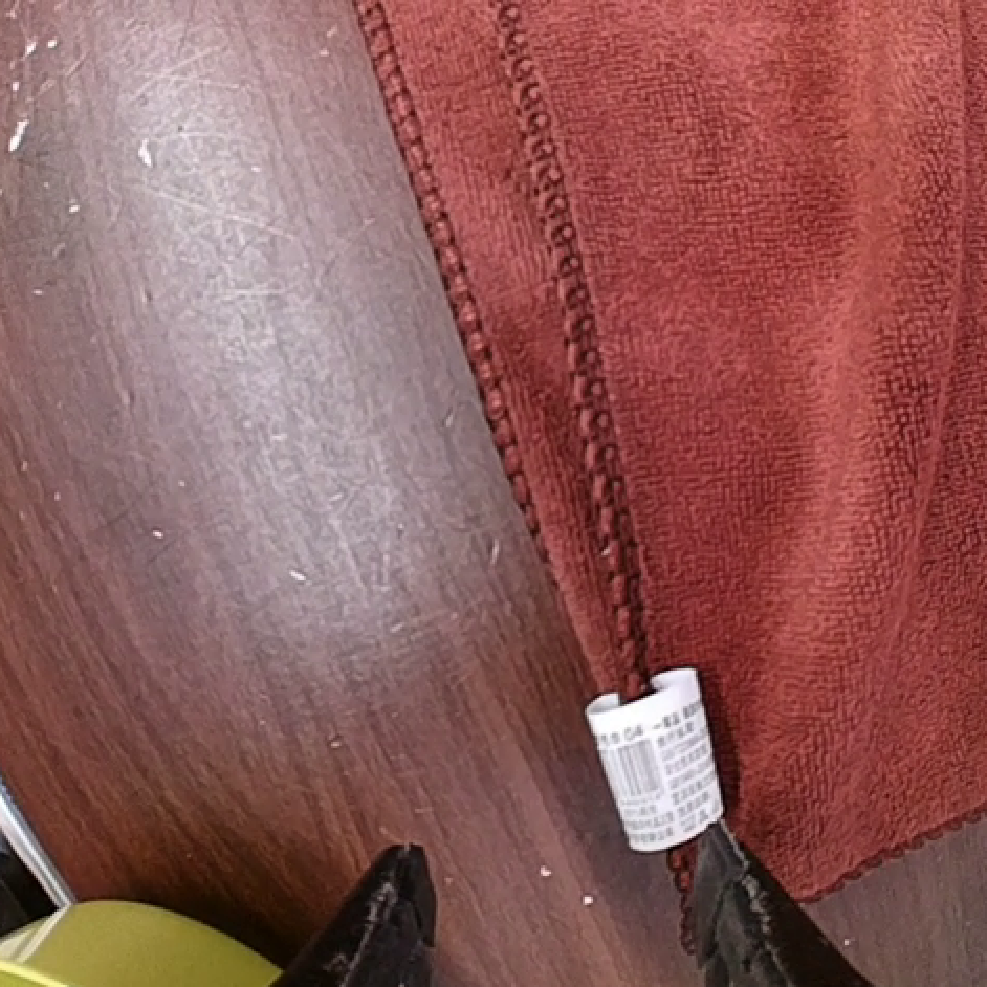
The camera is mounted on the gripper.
**If this photo were flipped top-to-bottom, on which side would the rust-red towel at (820, 277) appear, right or left?**
Right.

**Where would you grab the small white tag at (656, 755), its left or right side, to pull it in toward the middle of the image?**
Left.

